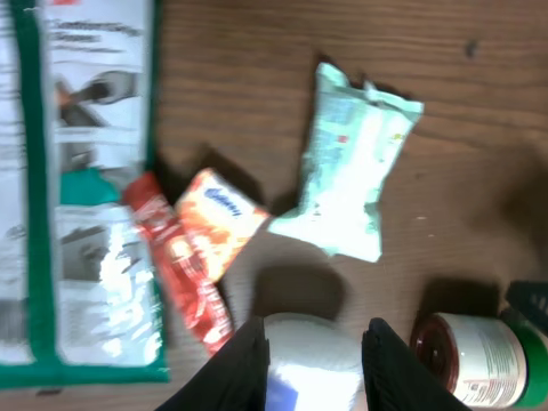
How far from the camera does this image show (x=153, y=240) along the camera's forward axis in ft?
0.750

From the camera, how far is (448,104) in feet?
0.951

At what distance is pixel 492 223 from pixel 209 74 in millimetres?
264

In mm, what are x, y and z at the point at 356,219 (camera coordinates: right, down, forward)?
(59, 10, 257)

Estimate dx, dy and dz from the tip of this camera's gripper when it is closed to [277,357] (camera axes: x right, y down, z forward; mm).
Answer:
(-6, 62, 138)

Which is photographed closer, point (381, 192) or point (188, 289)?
point (188, 289)

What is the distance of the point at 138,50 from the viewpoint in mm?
236

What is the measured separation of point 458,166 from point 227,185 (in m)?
0.192

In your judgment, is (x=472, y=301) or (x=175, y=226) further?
(x=472, y=301)

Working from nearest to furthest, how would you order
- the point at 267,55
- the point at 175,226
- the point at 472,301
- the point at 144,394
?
the point at 175,226, the point at 267,55, the point at 144,394, the point at 472,301

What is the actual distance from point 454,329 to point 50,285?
27.5 cm

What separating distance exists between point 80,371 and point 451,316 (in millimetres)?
264

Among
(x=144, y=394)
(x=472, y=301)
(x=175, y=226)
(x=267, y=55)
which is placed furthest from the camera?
(x=472, y=301)

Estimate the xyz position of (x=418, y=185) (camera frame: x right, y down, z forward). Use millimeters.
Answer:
(119, -17, 296)

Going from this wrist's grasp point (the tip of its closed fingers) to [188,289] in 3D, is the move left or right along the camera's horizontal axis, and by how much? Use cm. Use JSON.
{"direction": "left", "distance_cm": 6.4}

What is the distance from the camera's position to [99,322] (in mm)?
251

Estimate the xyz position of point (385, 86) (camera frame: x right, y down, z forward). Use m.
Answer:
(0.087, -0.093, 0.283)

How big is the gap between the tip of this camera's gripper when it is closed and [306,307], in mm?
210

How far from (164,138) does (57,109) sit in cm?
6.4

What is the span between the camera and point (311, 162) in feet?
0.840

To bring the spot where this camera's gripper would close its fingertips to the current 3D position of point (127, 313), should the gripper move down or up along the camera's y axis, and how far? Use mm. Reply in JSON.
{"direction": "down", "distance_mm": 36}

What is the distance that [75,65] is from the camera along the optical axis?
0.235m

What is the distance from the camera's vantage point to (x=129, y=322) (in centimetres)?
25.3

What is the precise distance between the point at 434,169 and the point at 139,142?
0.223 meters

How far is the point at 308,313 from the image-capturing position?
299mm

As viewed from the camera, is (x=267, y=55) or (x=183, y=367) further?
(x=183, y=367)

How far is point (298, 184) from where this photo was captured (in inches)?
11.20
